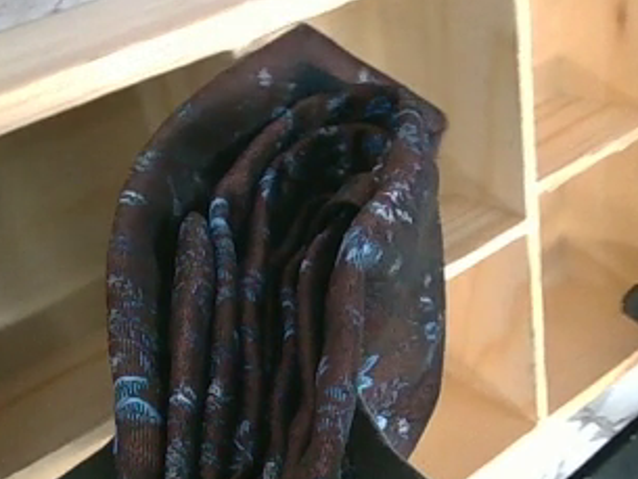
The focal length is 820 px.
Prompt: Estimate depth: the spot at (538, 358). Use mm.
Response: Approximately 248 mm.

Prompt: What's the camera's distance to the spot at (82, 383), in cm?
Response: Approximately 19.9 cm.

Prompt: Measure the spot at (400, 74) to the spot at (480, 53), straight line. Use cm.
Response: Approximately 3.1 cm.

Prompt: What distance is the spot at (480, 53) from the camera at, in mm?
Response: Approximately 211 mm.

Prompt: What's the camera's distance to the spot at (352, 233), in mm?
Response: Approximately 113 mm.

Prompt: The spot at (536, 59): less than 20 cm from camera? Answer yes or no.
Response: No.

